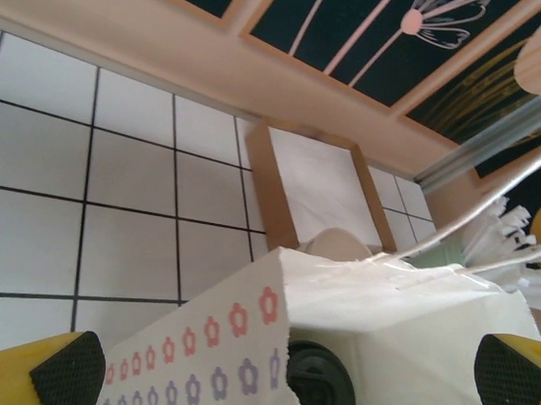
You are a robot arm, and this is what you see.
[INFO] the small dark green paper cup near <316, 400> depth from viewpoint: 0.299 m
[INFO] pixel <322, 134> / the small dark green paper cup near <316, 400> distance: 0.513 m
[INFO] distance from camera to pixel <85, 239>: 0.382 m
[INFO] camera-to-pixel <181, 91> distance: 0.564 m
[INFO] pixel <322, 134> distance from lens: 0.722 m
